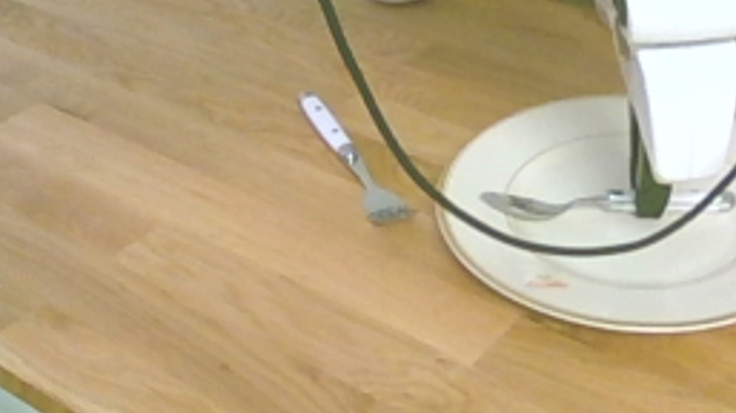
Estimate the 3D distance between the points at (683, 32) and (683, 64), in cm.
1.7
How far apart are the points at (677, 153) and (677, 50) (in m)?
0.053
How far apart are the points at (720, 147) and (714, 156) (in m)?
0.005
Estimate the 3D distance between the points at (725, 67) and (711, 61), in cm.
0.8
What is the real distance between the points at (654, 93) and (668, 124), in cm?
1.9
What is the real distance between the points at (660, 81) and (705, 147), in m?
0.045
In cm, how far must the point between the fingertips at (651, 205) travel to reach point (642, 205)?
1.6
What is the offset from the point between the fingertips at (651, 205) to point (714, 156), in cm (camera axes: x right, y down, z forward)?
1.2, -1.8, -15.0
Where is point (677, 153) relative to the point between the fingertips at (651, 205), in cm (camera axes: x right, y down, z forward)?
-0.7, -1.9, -15.3
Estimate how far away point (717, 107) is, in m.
0.557
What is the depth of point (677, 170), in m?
0.577
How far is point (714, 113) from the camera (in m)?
0.558
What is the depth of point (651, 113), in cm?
55.7
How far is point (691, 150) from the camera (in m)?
0.570
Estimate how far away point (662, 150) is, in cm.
56.9
